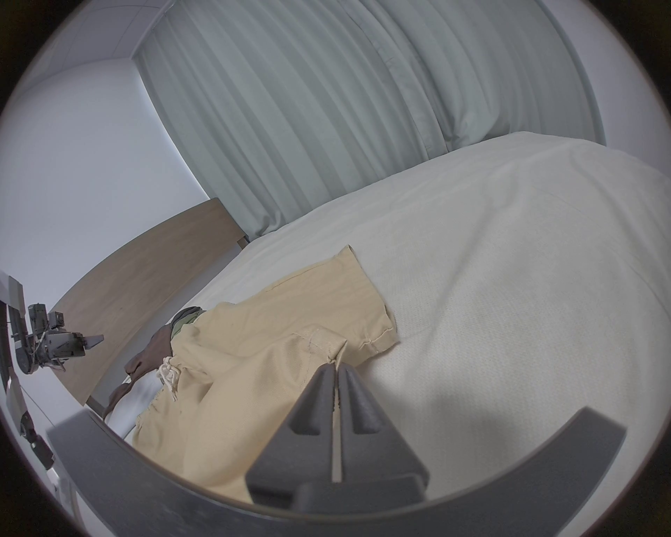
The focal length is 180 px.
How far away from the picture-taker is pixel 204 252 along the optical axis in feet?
3.382

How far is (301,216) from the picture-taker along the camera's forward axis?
1.218 m

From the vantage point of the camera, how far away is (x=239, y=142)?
93.3 cm

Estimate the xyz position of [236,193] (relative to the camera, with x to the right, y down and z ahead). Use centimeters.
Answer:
(-70.0, -54.7, 114.2)

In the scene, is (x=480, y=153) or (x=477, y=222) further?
(x=480, y=153)

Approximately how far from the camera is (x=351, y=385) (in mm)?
70

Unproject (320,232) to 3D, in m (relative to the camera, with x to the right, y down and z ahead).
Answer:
(-0.044, -0.114, 0.551)

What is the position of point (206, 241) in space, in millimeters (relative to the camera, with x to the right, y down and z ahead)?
(-860, -192, 1058)

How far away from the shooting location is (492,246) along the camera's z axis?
0.156 metres

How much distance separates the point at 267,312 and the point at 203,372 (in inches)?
4.44

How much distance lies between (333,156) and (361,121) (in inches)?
9.52

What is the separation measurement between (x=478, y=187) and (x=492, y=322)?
0.323 m

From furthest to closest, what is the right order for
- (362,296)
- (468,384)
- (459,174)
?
(459,174) > (362,296) > (468,384)

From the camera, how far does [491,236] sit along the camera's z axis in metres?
0.166

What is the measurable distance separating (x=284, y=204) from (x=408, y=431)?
4.198 feet

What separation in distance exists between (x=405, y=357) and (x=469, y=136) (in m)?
1.109

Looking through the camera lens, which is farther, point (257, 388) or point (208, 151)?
point (208, 151)

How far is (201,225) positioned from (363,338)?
1361 millimetres

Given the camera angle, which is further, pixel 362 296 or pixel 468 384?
pixel 362 296

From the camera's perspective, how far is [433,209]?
30.1 cm

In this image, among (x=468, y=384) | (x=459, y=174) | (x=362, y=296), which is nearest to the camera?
(x=468, y=384)

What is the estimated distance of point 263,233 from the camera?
51.00 inches

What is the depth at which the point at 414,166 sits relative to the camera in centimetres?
82.9
